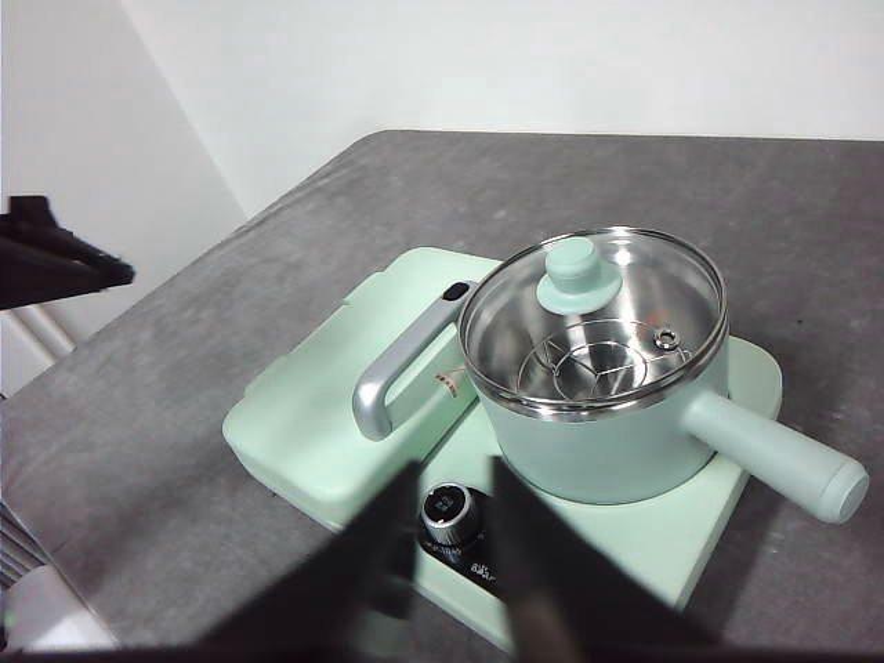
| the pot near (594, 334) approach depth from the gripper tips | 23.1 centimeters |
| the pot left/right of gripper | Right |
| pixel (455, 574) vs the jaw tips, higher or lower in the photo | Lower |
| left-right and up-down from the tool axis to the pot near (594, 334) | 8.2 centimeters right / 6.1 centimeters down |
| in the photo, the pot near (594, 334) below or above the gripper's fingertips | Above |
